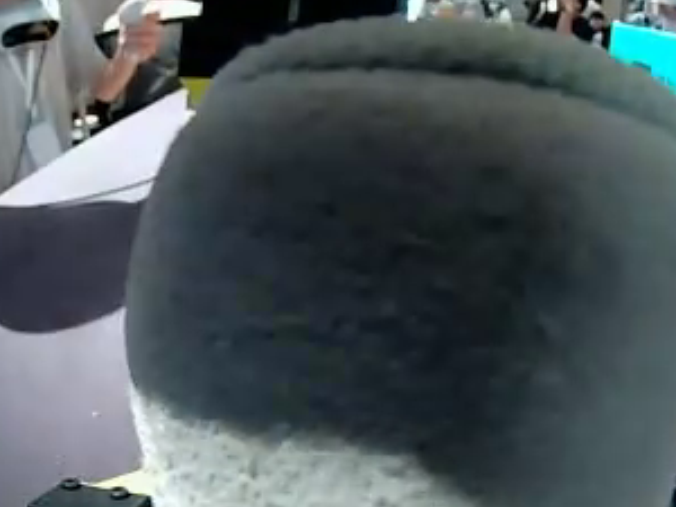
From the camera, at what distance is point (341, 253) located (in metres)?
0.04

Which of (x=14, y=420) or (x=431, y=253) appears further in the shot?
(x=14, y=420)

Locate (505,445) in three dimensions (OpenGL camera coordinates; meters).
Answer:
(0.016, -0.018, -0.040)

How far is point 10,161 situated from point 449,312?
107.5 cm

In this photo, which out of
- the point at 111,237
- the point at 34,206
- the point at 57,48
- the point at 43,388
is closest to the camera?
the point at 43,388

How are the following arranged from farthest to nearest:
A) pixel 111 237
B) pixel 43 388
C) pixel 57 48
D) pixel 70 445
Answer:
pixel 57 48, pixel 111 237, pixel 43 388, pixel 70 445

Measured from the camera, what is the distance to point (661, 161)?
0.129 feet

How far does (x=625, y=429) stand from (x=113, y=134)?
0.59 meters

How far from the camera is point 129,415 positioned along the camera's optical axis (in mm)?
153

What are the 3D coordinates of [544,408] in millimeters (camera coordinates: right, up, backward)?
(19, -14, -39)

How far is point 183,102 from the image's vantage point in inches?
25.56

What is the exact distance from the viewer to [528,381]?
0.04 meters

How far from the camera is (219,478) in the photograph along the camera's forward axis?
0.05 m

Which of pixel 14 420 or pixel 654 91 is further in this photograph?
pixel 14 420

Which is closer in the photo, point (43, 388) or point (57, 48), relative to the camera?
point (43, 388)

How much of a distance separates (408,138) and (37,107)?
3.570ft

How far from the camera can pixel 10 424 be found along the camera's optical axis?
144mm

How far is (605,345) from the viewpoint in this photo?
0.04 meters

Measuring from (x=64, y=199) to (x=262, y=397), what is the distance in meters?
0.37

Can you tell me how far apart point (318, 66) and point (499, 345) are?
0.106 ft

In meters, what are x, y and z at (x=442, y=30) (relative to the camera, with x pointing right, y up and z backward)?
(0.010, 0.023, -0.043)

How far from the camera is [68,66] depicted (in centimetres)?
91.7

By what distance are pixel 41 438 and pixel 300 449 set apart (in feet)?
0.49
